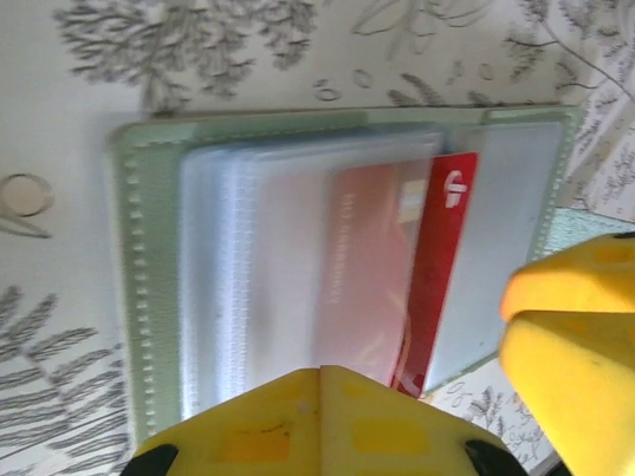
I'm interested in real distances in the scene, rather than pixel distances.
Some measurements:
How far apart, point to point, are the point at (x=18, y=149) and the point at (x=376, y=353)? Around 96 millimetres.
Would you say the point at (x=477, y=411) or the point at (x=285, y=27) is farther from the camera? The point at (x=477, y=411).
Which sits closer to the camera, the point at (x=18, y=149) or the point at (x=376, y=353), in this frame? The point at (x=18, y=149).
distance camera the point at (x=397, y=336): Around 130 millimetres.
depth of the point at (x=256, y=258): Around 90 millimetres.
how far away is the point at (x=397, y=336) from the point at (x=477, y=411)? Around 127 millimetres.
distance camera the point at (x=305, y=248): Around 96 millimetres.
